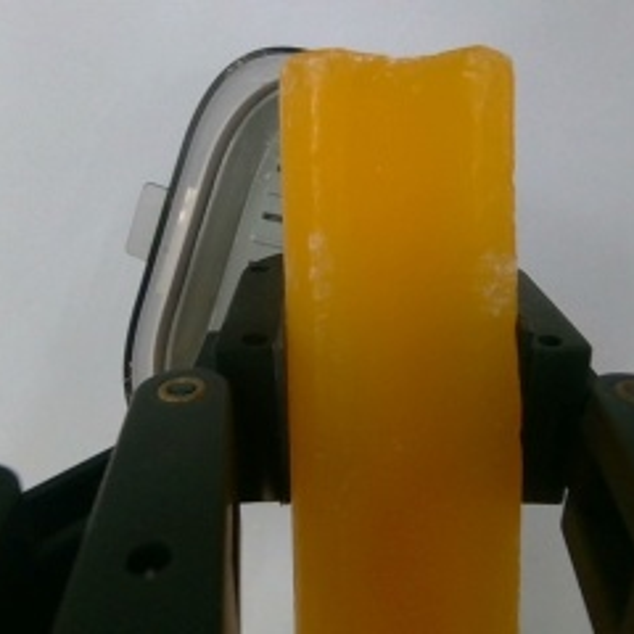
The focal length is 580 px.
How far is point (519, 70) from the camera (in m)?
0.211
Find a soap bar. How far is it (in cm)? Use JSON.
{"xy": [397, 125], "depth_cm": 8.0}
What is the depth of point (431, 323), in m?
0.080
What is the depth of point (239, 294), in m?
0.100
